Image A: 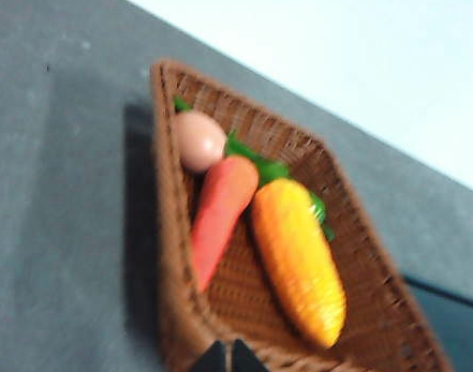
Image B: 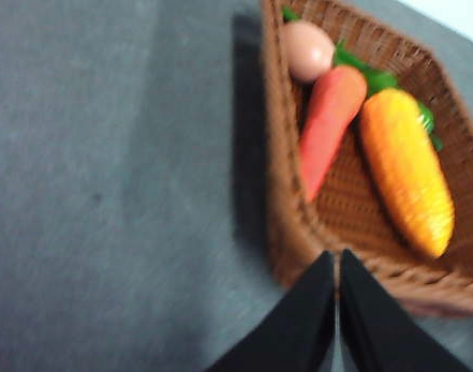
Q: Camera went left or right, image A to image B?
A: left
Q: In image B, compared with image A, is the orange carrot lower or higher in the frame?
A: higher
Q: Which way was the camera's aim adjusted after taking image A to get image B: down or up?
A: down
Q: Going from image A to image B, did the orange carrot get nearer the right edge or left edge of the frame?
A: right edge
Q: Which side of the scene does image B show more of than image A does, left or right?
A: left
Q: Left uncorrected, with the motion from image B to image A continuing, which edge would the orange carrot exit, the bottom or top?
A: bottom
